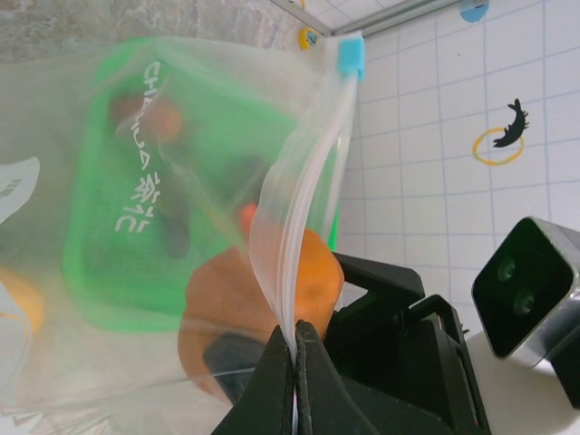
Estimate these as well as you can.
(1) Which of the two, the surface at [103, 257] or the surface at [525, 53], is further from the camera?
Solution: The surface at [525, 53]
(2) Could you estimate how far the surface at [460, 91] is from the camera? In inches, please.
Solution: 26.3 inches
(3) Of the two, the surface at [148, 384] and the surface at [338, 24], which is closest to the camera?
Solution: The surface at [148, 384]
(4) Between the surface at [148, 384] and the surface at [112, 136], how far is it? In inches, please.
Solution: 10.5 inches
(5) what depth is the surface at [126, 291] at
In inches, please.
Solution: 14.3 inches
